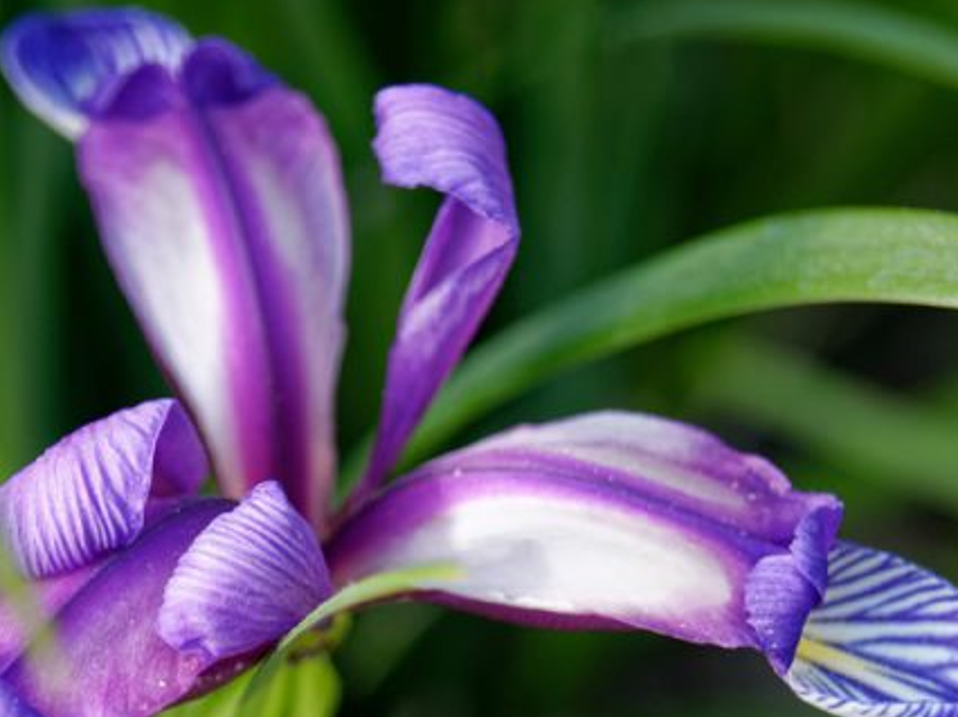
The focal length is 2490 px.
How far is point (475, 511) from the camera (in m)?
0.151
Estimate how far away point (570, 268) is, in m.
0.214
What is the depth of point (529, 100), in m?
0.210
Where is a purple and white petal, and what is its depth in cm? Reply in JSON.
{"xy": [606, 533], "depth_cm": 14.8}
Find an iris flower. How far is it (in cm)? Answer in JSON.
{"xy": [275, 515], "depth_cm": 14.1}
